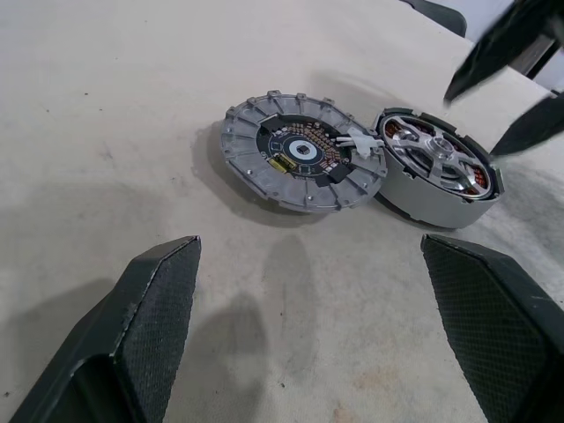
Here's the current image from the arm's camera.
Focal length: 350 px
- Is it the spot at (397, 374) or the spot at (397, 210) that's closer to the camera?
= spot at (397, 374)
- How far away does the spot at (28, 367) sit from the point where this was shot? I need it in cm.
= 10.3
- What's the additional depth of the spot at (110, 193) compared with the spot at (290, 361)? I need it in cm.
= 2.6
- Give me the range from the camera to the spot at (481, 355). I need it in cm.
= 7.4
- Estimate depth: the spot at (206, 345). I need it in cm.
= 12.3
